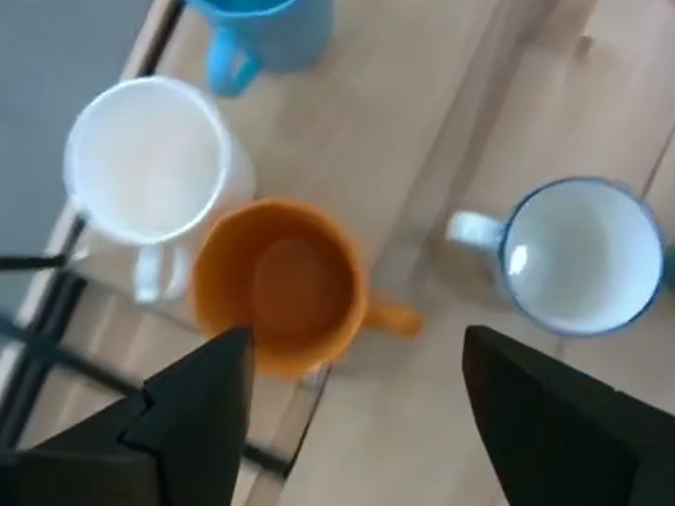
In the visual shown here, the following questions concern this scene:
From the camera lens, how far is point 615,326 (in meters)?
0.276

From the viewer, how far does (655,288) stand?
0.912ft

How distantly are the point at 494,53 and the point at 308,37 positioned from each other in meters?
0.160

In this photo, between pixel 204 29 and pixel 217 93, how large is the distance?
0.335ft

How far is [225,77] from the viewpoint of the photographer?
0.899 feet

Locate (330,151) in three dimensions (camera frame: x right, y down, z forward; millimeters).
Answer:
(-5, -67, 346)

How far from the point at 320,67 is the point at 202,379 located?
1.006ft

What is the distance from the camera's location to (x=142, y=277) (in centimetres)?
27.1

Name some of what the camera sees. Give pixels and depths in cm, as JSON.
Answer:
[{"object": "white cup", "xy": [145, 155], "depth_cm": 26.2}, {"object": "orange cup", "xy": [282, 284], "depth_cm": 31.8}]

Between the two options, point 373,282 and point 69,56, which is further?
point 69,56

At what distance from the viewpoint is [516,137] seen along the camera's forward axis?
0.386 meters

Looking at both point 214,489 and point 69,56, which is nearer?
point 214,489

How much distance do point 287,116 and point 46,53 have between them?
1.220 meters

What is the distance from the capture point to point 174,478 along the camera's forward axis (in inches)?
2.43

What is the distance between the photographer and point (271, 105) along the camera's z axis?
1.141 feet

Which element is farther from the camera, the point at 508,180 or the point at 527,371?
the point at 508,180

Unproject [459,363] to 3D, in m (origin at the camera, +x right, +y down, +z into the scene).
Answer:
(0.089, 0.082, 0.384)

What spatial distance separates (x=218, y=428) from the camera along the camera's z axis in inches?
3.10
